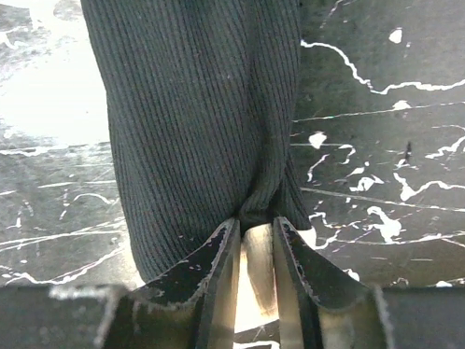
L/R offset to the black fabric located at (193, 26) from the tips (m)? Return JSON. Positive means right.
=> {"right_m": -0.019}
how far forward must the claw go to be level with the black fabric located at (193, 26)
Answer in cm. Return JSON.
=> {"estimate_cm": 3.6}
